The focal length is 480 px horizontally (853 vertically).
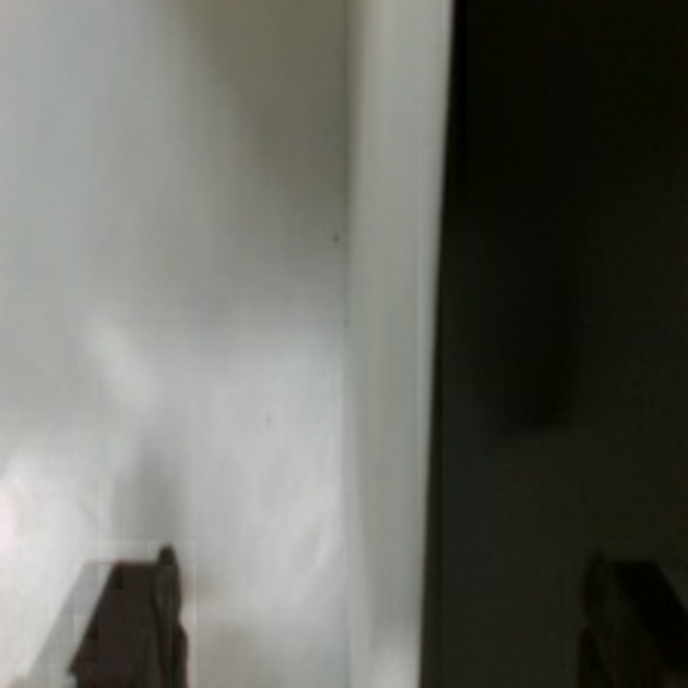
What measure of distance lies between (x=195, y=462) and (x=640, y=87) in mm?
86

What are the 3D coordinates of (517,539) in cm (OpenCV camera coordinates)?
(3.6, 2.4, 10.4)

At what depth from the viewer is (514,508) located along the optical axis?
0.334ft

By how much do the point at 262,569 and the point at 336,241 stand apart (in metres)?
0.04

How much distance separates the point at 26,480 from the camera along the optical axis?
0.08 m

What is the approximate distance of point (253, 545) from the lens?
92 mm

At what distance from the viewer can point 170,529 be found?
0.09m

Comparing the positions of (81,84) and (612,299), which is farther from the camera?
(612,299)

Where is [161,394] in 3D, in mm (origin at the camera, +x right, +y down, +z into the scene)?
(-32, 5, 83)

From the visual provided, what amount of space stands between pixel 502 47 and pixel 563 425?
4.5 cm

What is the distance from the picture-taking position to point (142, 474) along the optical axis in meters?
0.09

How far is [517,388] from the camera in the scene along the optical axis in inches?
3.73

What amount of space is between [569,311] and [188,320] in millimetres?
69

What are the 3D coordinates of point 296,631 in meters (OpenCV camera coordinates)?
(-0.011, 0.033, 0.099)

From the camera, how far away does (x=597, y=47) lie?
0.263 feet

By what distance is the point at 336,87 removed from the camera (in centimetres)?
7.5

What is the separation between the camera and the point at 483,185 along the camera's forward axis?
8.2cm

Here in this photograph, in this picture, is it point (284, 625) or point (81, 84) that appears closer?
point (81, 84)

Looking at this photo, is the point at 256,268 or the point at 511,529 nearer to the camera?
the point at 256,268

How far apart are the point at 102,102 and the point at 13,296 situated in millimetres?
23
